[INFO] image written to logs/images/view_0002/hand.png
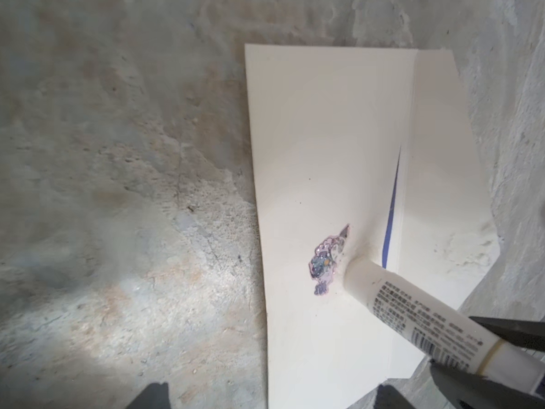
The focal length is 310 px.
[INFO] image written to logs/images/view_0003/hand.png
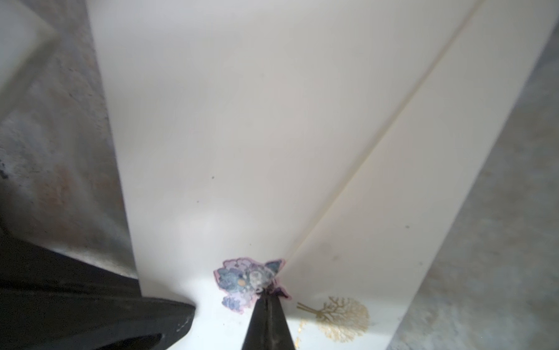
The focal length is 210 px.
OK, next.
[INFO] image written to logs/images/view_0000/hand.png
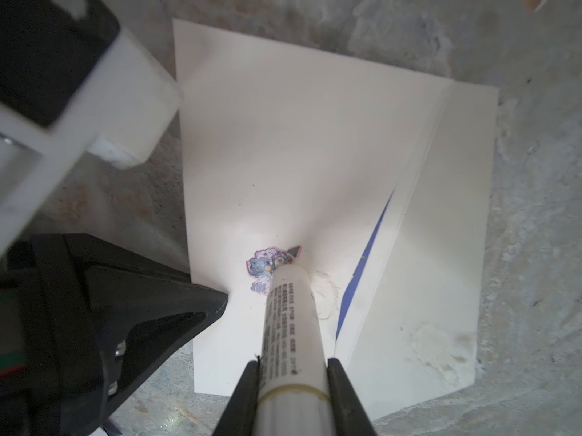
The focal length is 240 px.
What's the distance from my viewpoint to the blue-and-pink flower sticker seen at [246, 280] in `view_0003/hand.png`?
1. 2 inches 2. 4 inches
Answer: 2.
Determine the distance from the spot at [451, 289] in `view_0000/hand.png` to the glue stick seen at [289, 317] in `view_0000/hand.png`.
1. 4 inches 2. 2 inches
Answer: 1.
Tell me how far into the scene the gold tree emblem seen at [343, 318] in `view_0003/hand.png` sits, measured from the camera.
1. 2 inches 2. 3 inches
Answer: 2.
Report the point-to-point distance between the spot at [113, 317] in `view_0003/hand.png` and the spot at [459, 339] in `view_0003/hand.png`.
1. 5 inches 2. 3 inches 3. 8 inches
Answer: 1.
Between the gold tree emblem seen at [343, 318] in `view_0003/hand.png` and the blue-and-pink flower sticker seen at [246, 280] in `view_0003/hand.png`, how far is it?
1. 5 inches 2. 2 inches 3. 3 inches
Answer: 2.
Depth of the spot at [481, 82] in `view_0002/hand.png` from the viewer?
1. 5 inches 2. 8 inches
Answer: 2.
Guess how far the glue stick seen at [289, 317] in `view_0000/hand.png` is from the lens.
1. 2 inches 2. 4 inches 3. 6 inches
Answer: 2.
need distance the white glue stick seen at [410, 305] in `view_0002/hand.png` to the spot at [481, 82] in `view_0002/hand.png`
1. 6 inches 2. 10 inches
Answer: 1.
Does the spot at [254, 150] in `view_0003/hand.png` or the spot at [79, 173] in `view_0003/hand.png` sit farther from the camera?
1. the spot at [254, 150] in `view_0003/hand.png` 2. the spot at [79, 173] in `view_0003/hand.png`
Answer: 2.
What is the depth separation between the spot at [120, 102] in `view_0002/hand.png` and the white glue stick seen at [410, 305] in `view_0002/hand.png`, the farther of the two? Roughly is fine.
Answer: 2 inches.
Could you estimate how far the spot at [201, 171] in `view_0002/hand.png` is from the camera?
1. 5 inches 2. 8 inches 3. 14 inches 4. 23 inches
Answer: 1.
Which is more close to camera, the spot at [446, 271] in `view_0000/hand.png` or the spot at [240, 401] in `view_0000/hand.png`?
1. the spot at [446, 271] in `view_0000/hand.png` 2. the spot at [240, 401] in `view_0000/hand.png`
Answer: 2.
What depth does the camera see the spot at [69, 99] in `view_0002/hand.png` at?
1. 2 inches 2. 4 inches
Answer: 2.
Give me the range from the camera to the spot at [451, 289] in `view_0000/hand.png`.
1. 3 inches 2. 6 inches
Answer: 2.
